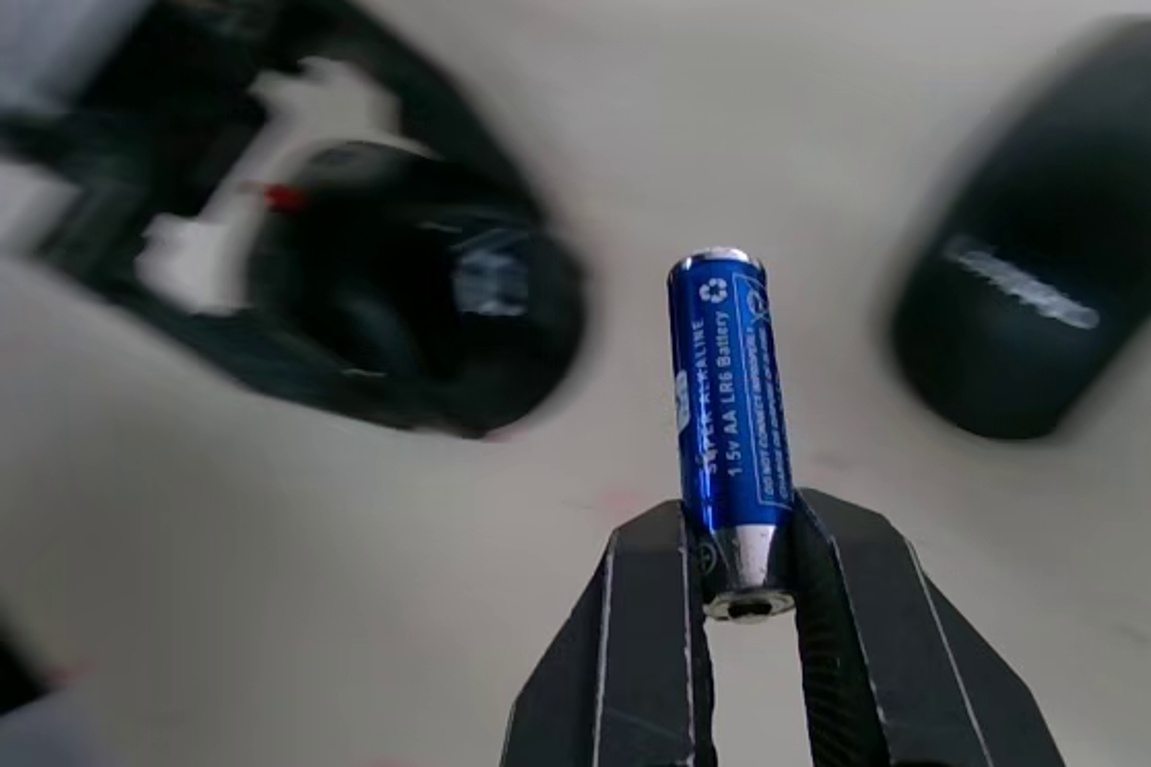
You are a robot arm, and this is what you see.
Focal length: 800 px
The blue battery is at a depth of 100 millimeters.
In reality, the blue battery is 13 millimeters wide.
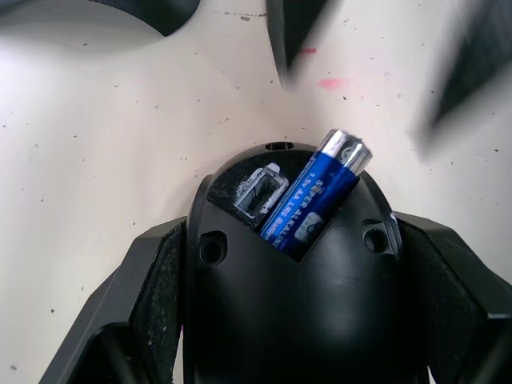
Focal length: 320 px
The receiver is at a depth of 83 millimeters.
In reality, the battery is 12 millimeters wide.
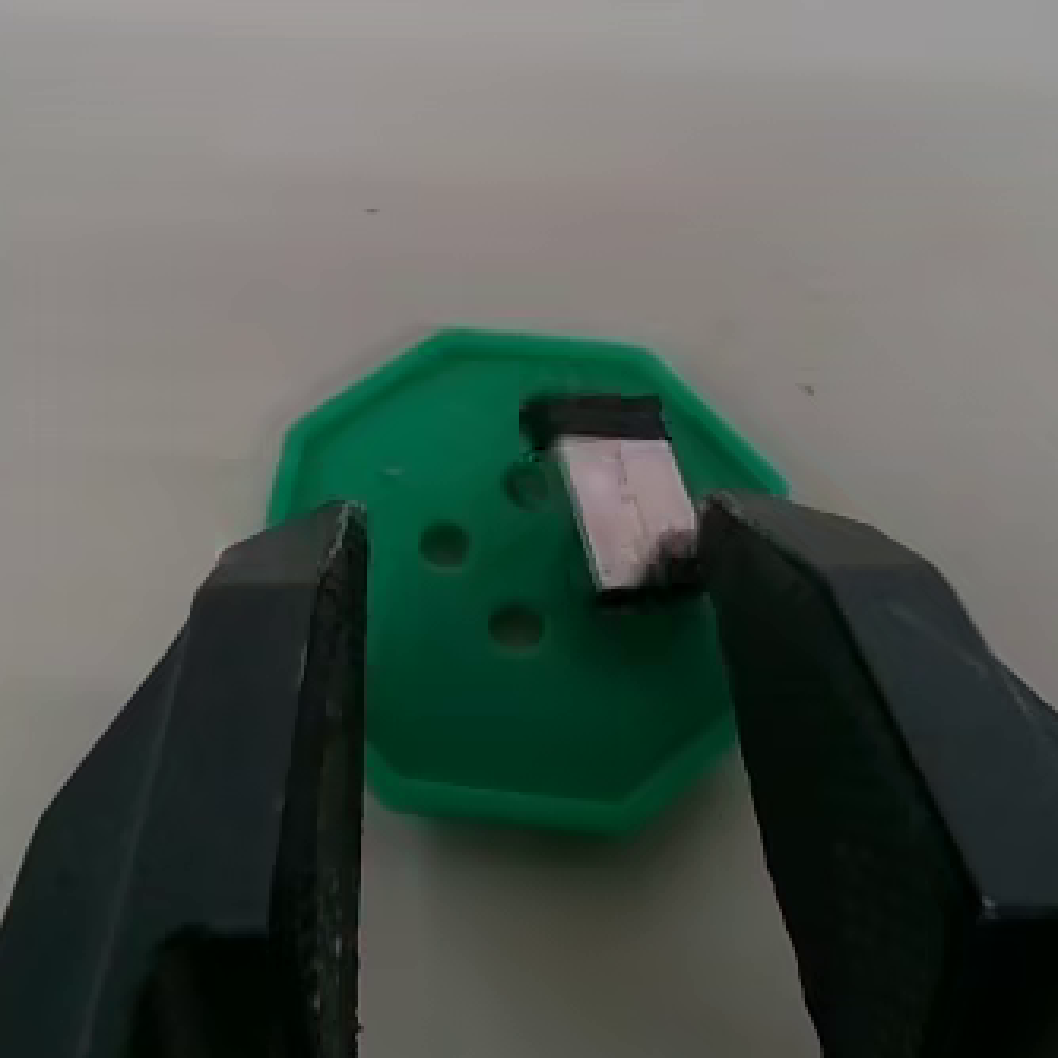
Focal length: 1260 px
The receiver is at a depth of 105 millimeters.
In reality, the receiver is 10 millimeters wide.
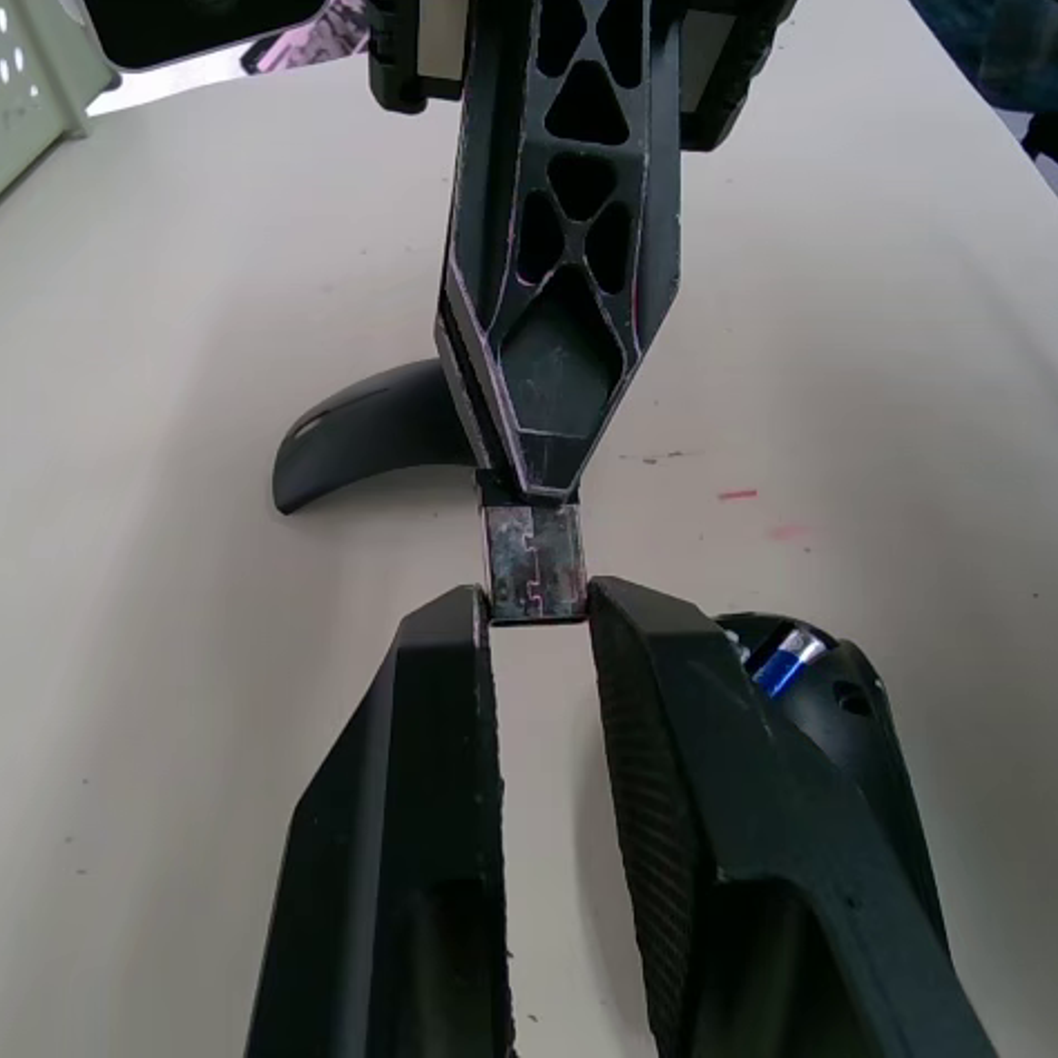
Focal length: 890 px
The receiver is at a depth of 99 millimeters.
